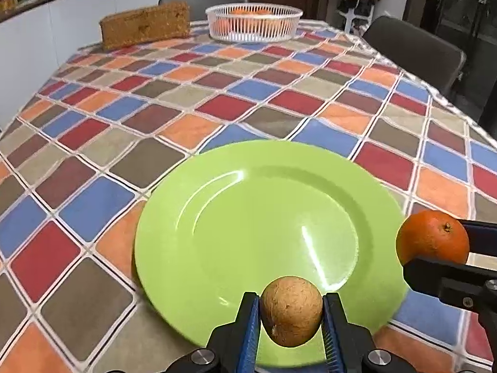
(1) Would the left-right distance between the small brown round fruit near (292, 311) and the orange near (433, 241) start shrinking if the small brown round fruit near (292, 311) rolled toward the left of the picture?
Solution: no
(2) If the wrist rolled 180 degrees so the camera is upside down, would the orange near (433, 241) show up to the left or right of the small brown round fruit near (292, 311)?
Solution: left
